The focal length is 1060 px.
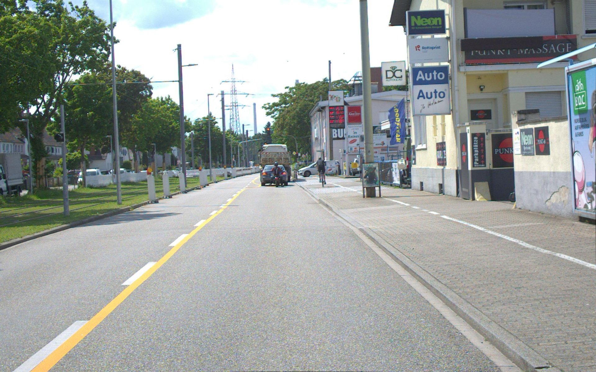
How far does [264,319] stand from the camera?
10.3m

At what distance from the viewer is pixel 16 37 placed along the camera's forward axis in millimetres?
54394

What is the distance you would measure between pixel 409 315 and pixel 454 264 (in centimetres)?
410

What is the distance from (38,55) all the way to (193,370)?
159ft

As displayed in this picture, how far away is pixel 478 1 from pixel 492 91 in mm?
2979

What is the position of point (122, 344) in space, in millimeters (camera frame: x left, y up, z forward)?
(1458, -1354, 8947)

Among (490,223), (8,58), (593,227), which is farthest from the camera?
(8,58)

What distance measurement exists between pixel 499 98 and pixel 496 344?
2702 centimetres

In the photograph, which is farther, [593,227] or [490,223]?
[490,223]

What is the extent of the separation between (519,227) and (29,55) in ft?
127

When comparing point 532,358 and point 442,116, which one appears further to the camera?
point 442,116

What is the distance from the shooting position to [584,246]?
53.2 feet

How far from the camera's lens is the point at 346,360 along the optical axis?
27.5ft

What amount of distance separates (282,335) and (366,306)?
7.00 feet

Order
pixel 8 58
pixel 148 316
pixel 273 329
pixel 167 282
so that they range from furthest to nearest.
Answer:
pixel 8 58, pixel 167 282, pixel 148 316, pixel 273 329

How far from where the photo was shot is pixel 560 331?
9.15m

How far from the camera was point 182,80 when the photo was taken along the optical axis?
246 ft

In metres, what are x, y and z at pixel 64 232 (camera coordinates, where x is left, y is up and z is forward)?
(5.53, -1.20, 25.37)

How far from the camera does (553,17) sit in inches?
1337

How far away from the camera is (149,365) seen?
8123 mm

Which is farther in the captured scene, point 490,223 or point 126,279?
point 490,223

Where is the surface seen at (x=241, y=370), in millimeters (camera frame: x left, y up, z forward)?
(408, -1405, 7985)

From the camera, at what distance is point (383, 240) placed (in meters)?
19.6
